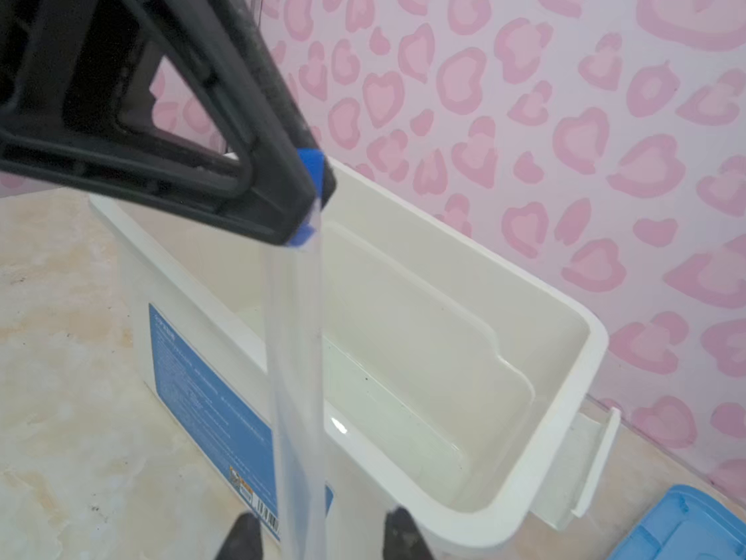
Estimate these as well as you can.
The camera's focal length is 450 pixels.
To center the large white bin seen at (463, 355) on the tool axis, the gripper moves 13.1 cm to the right and 14.7 cm down.
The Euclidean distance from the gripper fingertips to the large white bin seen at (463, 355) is 32.9 cm.
